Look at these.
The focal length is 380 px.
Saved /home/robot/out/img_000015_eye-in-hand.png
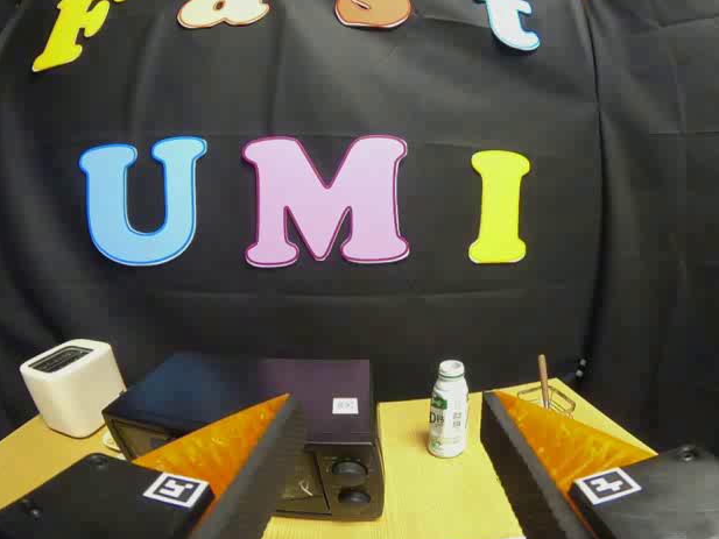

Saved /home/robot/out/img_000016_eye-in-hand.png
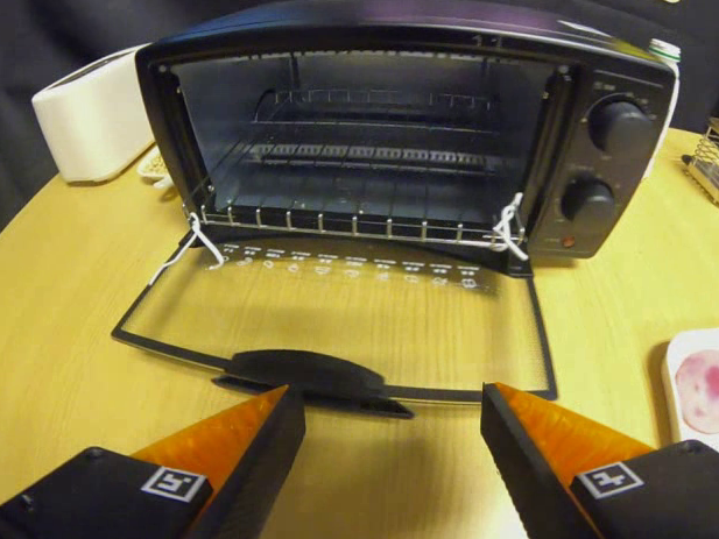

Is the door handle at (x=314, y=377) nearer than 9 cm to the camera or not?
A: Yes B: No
B
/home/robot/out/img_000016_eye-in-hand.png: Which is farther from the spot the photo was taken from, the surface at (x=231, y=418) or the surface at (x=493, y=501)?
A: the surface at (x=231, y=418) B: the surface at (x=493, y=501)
B
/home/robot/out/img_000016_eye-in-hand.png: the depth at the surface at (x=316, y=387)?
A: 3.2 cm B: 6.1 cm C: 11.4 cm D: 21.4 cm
D
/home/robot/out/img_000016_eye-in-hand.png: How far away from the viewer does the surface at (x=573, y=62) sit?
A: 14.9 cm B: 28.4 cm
A
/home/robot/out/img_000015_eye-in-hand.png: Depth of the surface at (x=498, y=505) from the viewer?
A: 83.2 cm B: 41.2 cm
B
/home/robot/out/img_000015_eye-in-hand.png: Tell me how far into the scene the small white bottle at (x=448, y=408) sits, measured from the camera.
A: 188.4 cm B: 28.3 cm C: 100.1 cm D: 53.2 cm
D
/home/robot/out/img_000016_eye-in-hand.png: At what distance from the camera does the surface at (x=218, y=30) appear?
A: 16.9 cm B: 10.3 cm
A
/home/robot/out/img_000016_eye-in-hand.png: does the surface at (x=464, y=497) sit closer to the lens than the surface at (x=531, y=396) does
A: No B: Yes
A
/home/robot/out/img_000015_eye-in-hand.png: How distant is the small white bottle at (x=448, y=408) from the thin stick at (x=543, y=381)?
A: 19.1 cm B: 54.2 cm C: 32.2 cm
A
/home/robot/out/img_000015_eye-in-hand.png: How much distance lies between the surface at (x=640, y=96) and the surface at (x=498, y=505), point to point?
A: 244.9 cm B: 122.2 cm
B
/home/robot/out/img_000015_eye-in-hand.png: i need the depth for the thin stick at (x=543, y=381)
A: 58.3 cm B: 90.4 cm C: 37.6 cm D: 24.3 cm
A
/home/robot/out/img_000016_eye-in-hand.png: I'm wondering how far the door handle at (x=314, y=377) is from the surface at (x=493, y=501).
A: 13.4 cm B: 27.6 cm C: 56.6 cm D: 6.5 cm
A
